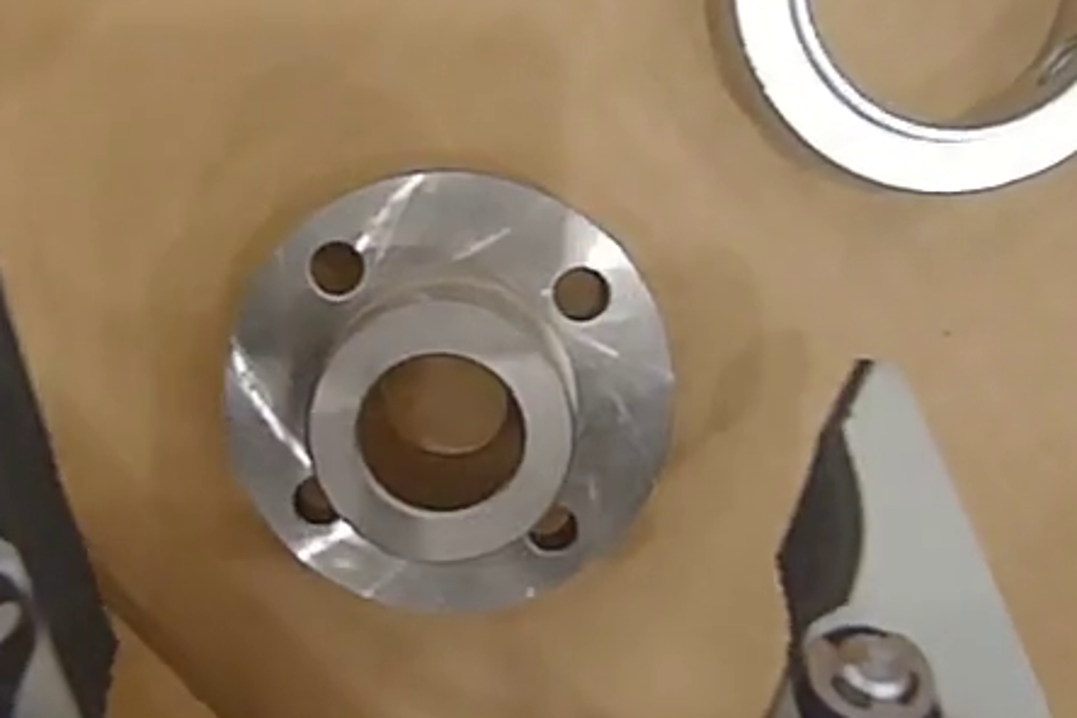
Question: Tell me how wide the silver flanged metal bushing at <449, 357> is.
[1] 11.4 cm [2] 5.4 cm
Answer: [2] 5.4 cm

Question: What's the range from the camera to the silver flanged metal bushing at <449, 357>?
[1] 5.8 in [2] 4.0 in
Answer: [1] 5.8 in

